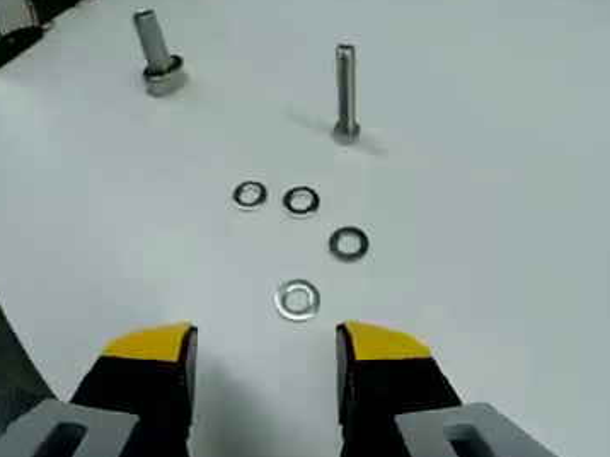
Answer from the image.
Depth comparison between point <247, 367> and point <208, 159>: which is farther?
(a) point <208, 159>
(b) point <247, 367>
a
What depth would a depth sensor at the camera report for point <11, 328>?
(a) 0.092 m
(b) 0.152 m
(c) 0.250 m
b
Estimate how far from the lens point <227, 271> is.
(a) 0.170 m
(b) 0.259 m
a
